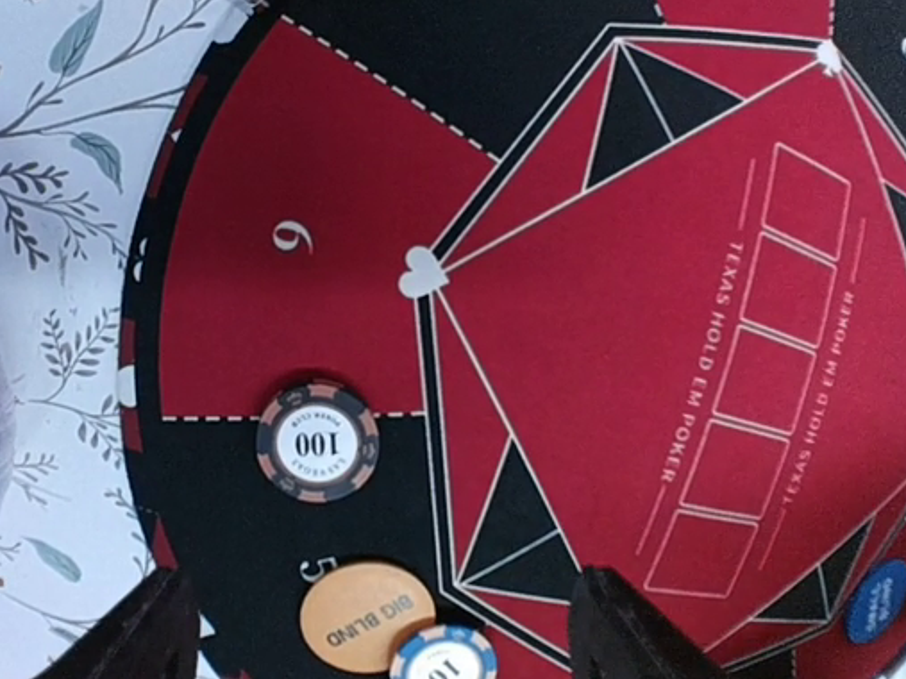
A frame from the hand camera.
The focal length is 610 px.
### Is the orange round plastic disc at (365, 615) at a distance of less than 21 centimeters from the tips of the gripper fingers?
yes

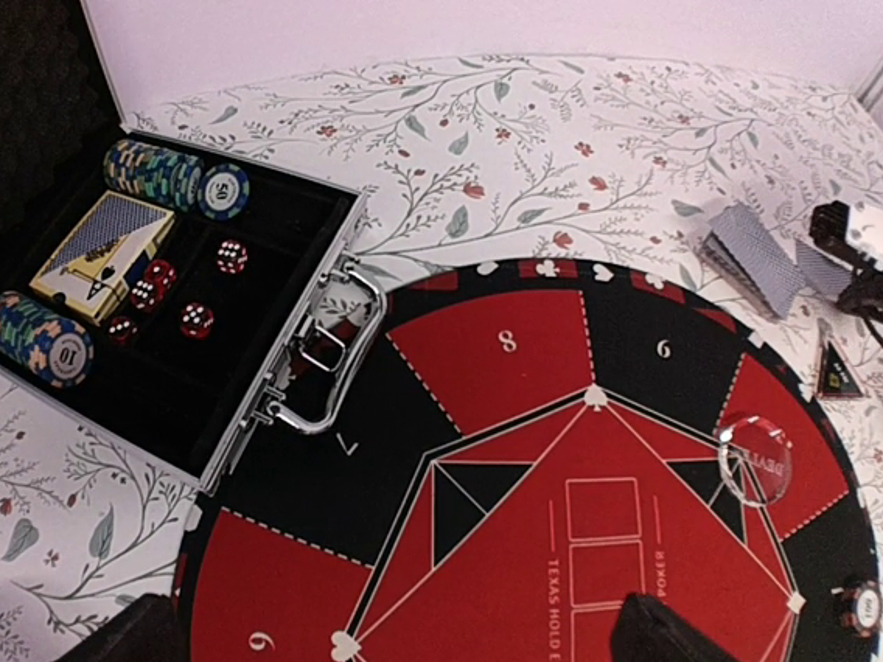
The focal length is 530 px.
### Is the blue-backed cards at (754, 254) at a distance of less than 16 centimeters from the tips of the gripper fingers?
no

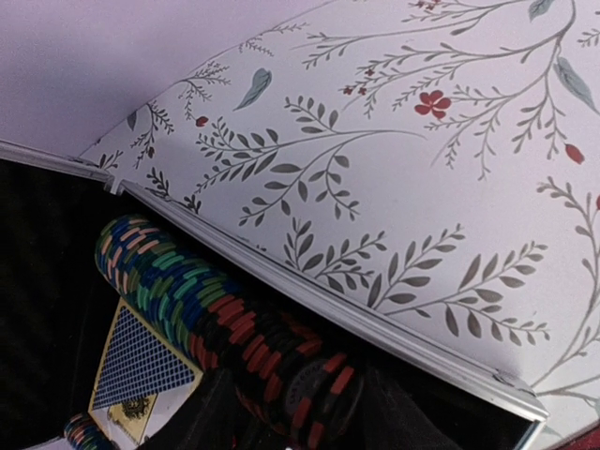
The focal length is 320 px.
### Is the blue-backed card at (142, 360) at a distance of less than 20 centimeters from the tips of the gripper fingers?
yes

